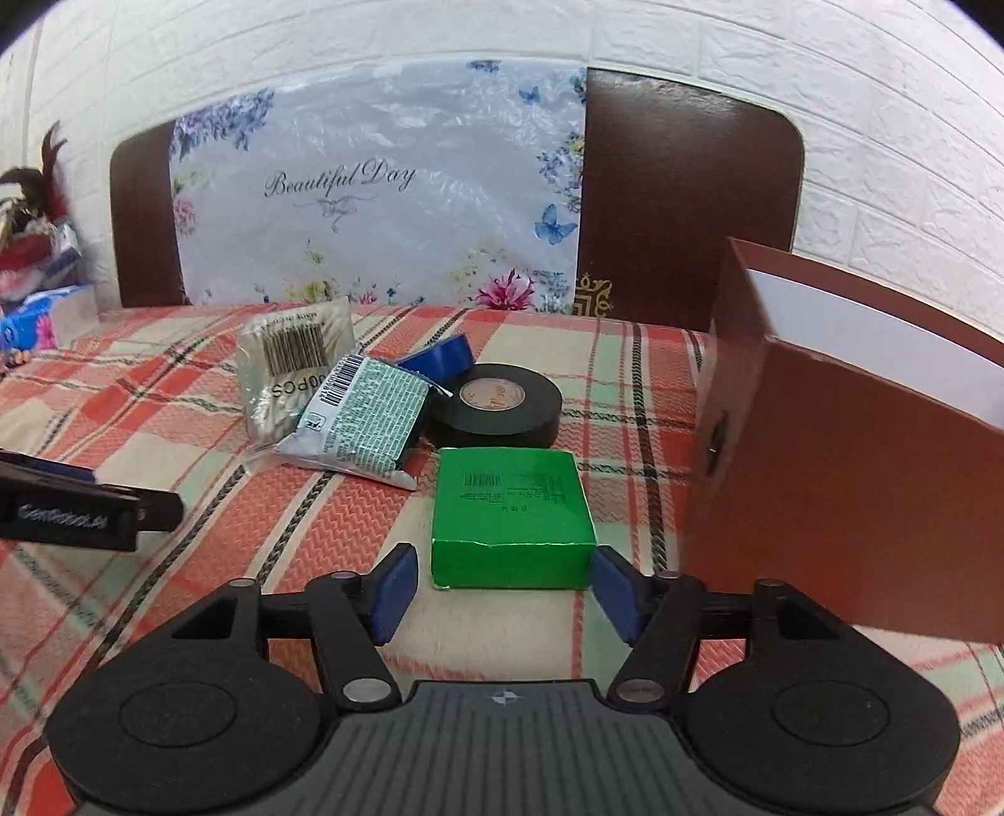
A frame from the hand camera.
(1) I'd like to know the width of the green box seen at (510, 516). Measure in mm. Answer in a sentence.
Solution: The estimated width of the green box seen at (510, 516) is 58 millimetres.
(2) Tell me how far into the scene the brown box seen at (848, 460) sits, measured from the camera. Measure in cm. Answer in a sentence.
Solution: The brown box seen at (848, 460) lies at roughly 11.2 centimetres from the camera.
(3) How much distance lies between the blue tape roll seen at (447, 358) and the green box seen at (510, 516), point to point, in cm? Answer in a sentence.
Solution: The straight-line distance between the blue tape roll seen at (447, 358) and the green box seen at (510, 516) is 11.4 centimetres.
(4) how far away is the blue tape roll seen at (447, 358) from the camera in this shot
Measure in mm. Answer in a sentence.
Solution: Measured from the camera, the blue tape roll seen at (447, 358) is 251 millimetres away.
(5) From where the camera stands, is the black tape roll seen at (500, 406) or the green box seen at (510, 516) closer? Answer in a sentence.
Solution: When the black tape roll seen at (500, 406) and the green box seen at (510, 516) are compared by distance to the camera, the closer is the green box.
